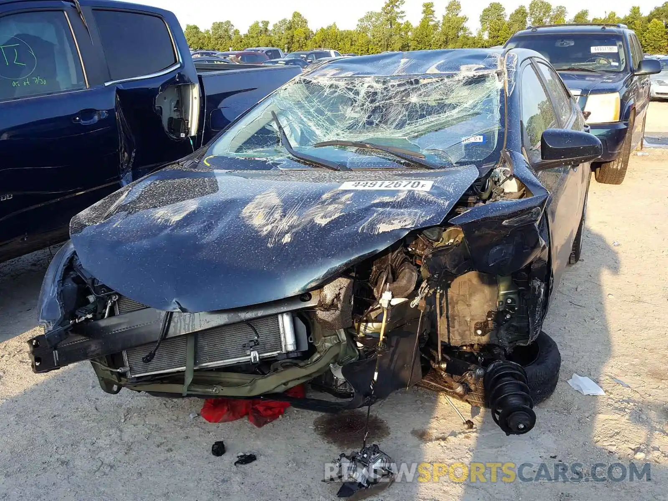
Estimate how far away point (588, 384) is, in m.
3.154
